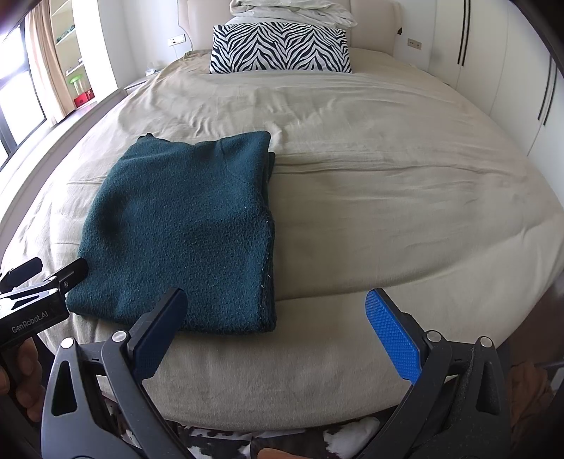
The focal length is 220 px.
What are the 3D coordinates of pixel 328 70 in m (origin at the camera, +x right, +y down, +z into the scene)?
(0.222, -0.685, 0.750)

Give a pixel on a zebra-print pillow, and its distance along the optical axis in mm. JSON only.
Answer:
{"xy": [280, 48], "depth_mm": 697}

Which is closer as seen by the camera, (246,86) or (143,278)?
(143,278)

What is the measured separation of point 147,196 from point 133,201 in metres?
0.018

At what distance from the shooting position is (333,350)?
0.147 metres

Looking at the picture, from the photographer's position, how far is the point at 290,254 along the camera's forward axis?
202 millimetres

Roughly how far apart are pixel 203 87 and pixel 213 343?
0.697 meters

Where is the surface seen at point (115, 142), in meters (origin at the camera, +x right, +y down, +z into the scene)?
(-0.399, -0.212, 0.404)

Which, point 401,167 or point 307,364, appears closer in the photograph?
point 307,364

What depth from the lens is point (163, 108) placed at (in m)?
0.498

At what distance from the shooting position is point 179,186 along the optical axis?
20.6cm

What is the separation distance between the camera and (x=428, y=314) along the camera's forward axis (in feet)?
0.524

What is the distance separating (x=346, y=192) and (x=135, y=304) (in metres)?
0.252

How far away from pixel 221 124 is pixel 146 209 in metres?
0.281

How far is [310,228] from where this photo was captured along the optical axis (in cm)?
22.0

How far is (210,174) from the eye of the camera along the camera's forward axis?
219 mm

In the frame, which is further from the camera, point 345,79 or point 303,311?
point 345,79

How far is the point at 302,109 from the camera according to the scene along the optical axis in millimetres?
430
